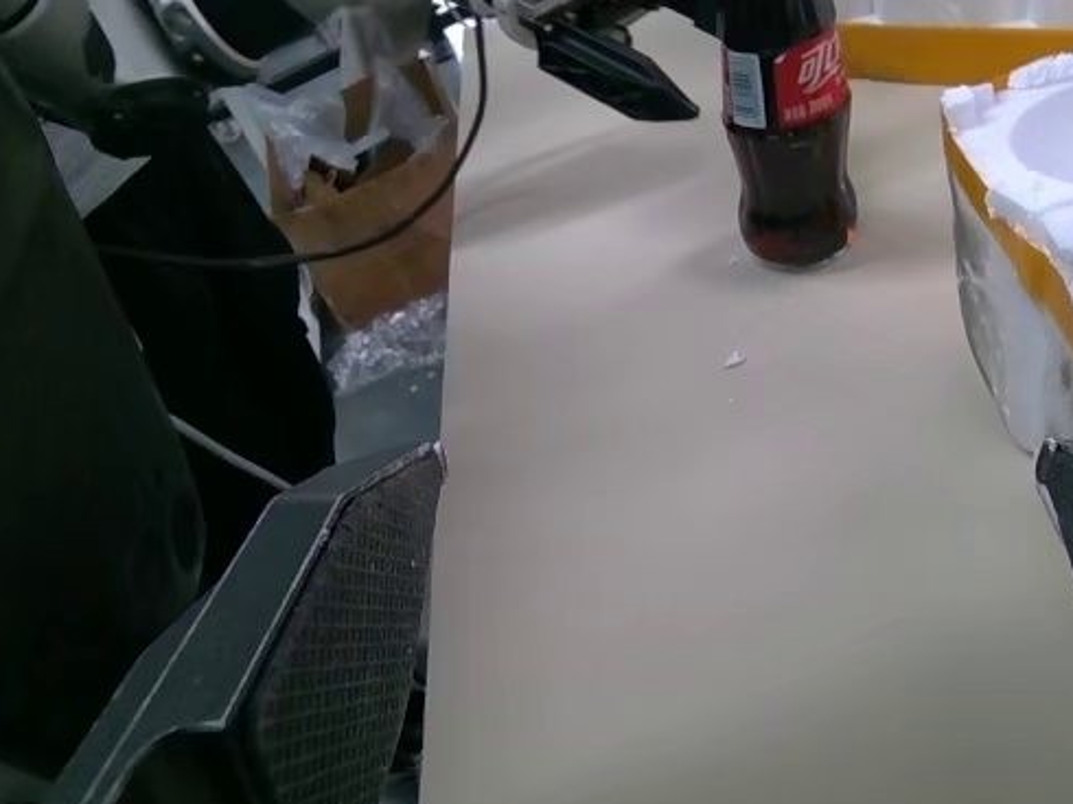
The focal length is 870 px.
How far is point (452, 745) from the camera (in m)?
0.28
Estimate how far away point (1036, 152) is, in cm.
28.8
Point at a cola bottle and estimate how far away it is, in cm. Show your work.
Location: (787, 97)
Endpoints: (723, 82), (844, 75)
Apparent size = √((844 − 723)² + (82 − 75)²) = 121 px
True size ≈ 5.0 cm
Distance = focal length × true size / apparent size = 870 × 5.0 / 121 = 36.0 cm
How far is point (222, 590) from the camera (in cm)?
6.5
